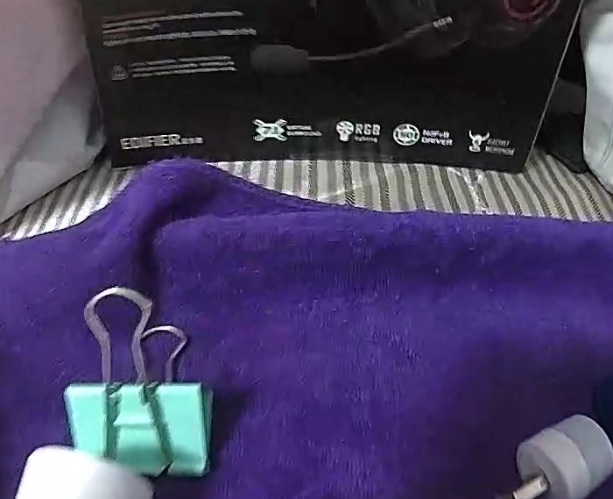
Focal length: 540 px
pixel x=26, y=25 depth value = 19.0 cm
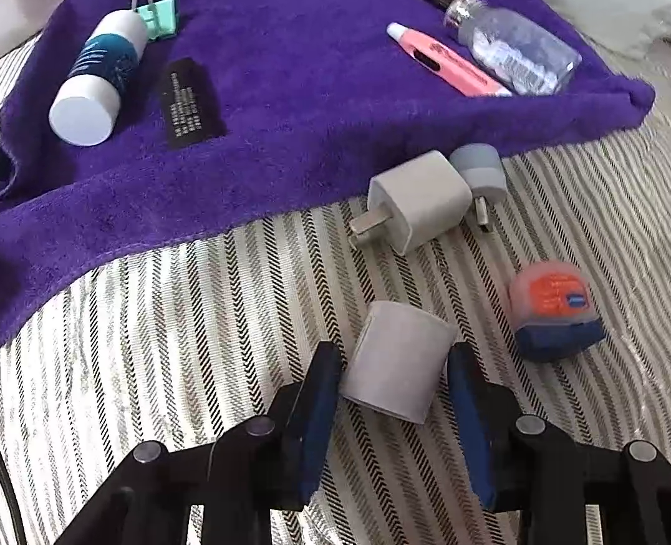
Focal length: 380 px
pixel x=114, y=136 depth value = 15.9 cm
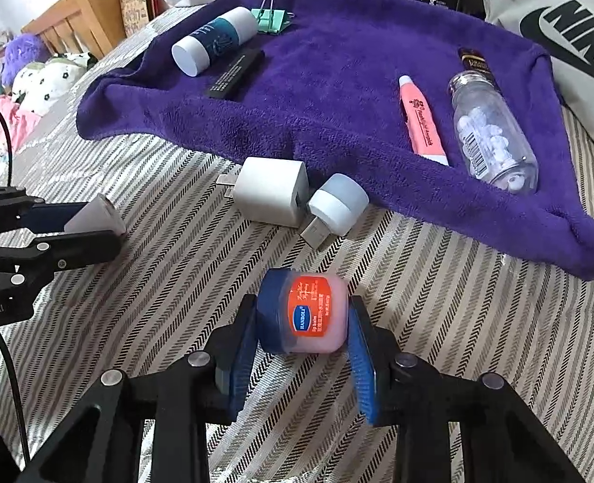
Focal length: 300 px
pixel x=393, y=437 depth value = 9.9 cm
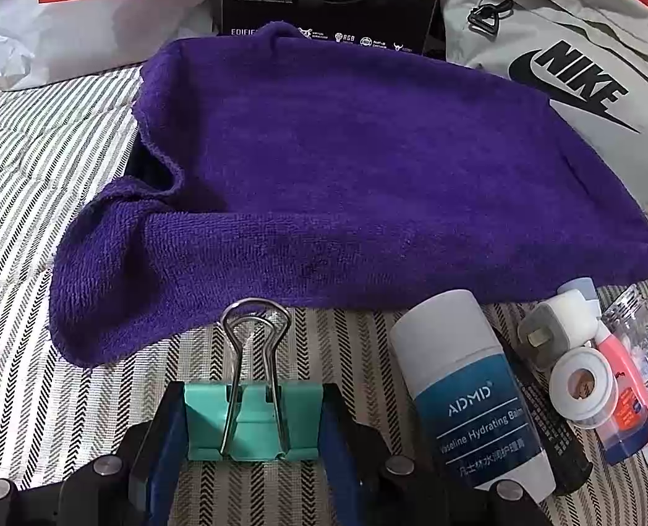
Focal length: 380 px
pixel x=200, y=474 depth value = 10.0 cm
